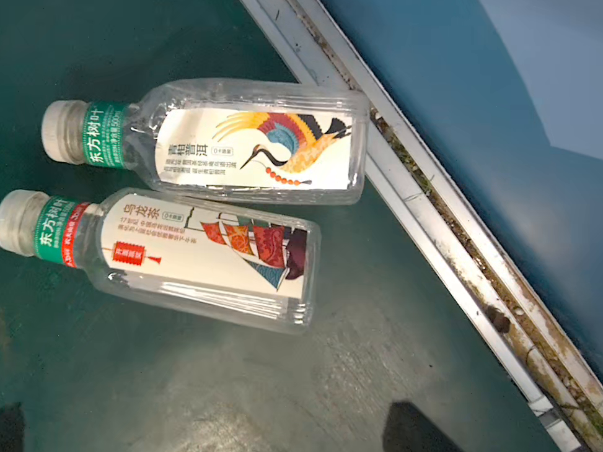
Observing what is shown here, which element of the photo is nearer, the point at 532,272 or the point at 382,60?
the point at 382,60

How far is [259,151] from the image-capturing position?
235mm

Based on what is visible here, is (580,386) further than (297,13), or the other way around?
(580,386)

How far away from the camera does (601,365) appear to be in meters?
0.318

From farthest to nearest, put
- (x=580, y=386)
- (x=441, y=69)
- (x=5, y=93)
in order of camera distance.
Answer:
(x=580, y=386) > (x=5, y=93) > (x=441, y=69)

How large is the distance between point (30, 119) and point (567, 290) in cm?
36.4

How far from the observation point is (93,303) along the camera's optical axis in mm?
291

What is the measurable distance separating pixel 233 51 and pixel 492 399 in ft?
0.907

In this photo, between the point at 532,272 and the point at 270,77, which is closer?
the point at 270,77

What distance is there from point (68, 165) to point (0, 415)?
0.237m

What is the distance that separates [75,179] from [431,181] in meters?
0.244

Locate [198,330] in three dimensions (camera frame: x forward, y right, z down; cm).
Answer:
(30.0, -7.6, 7.0)

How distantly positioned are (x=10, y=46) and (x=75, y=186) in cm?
11.0

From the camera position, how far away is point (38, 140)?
0.271m

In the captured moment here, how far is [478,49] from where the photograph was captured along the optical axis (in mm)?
208

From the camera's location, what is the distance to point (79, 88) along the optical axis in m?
0.269

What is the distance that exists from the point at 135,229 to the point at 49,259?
0.064m

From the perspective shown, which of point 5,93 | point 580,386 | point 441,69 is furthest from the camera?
point 580,386

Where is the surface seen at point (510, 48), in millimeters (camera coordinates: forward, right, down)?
(194, 82, -69)

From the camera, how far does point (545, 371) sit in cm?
32.2

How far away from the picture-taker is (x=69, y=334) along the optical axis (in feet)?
0.960

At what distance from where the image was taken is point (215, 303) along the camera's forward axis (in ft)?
0.773

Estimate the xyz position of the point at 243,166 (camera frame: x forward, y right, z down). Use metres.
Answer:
(0.236, -0.034, -0.032)
